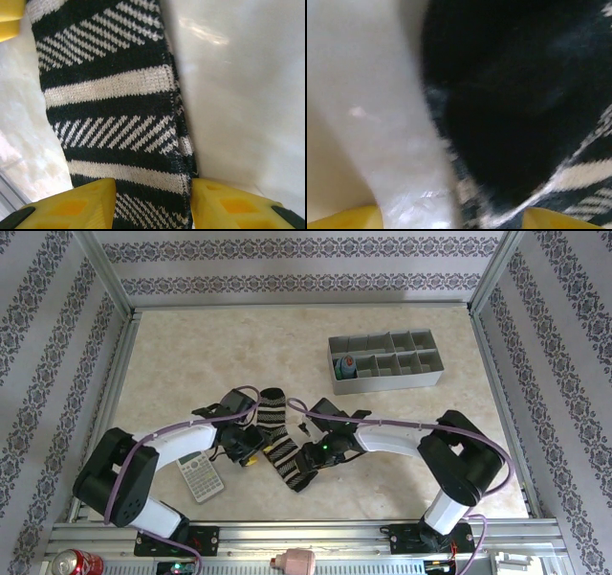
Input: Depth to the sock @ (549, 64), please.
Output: The depth is 3.0 inches.
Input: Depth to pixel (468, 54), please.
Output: The depth is 2.9 inches.
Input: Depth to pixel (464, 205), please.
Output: The depth is 4.2 inches.
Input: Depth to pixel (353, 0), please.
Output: The depth is 2.3 inches.
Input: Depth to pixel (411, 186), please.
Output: The depth is 3.7 inches.
